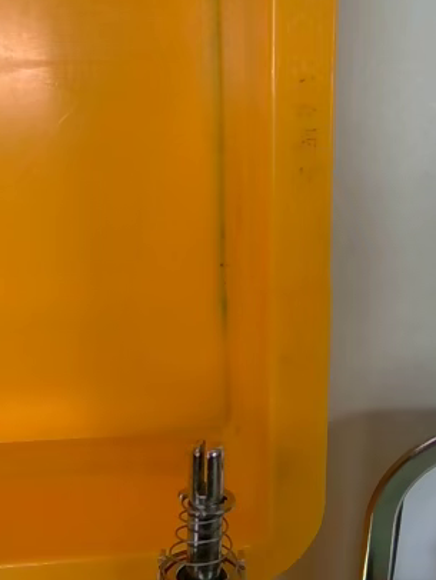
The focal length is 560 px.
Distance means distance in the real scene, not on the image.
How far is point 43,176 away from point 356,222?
113mm

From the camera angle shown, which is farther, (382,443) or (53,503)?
(382,443)

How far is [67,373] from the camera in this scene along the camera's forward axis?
0.21 metres

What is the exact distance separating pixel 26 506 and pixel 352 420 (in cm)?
13.1

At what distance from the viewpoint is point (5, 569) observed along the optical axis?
0.510ft

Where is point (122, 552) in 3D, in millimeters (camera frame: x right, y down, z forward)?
(-28, 78, 160)

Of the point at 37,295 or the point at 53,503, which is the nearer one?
the point at 53,503

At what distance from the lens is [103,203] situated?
0.20m

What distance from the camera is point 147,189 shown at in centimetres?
19.9

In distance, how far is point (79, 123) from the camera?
0.627 feet

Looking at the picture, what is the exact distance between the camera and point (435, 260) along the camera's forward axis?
21.8cm

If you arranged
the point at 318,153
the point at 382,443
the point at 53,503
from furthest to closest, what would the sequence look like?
the point at 382,443
the point at 53,503
the point at 318,153

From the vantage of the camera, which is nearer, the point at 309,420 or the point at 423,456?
the point at 309,420

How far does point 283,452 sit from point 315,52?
10.1 cm

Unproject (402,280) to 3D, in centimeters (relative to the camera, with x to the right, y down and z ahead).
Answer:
(7.1, -0.3, 21.8)

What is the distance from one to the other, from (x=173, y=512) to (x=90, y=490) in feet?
0.11

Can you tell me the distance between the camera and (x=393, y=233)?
0.21 meters

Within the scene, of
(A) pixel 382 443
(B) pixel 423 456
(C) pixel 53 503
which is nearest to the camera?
(C) pixel 53 503

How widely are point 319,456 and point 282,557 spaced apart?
3.5 centimetres

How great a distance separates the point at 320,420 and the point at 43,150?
126mm

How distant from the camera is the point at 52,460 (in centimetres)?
20.9

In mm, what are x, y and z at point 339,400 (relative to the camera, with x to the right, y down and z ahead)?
(50, 46, 228)

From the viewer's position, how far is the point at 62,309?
20.5 cm
